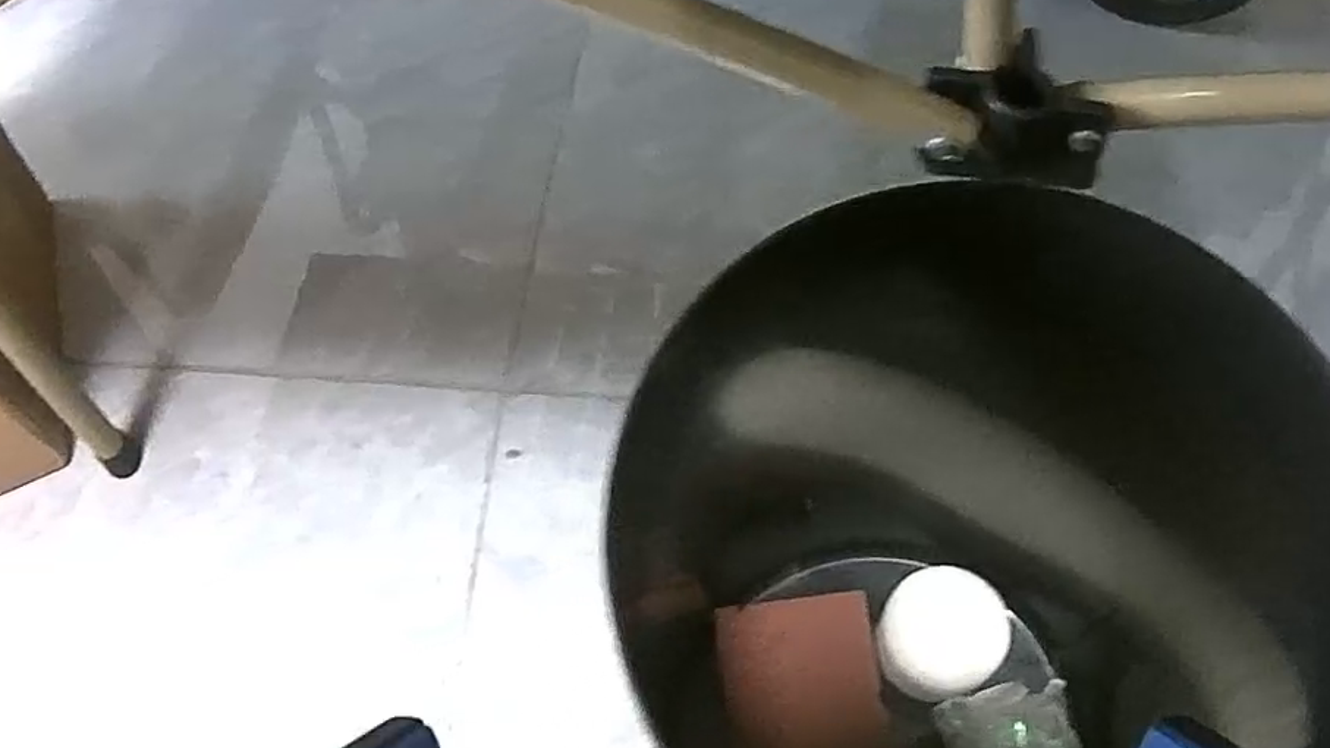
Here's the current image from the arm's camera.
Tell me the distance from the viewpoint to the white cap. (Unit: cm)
Roughly 49.6 cm from the viewpoint.
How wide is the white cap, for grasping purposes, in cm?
I'd say 6.3 cm.
